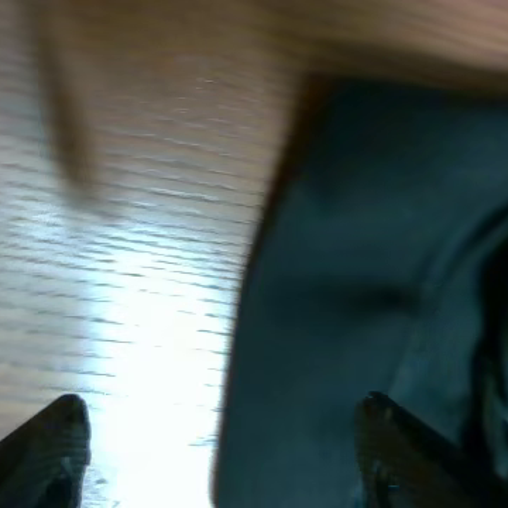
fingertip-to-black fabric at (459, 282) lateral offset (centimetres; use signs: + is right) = 7.8
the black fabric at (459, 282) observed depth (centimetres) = 14.8
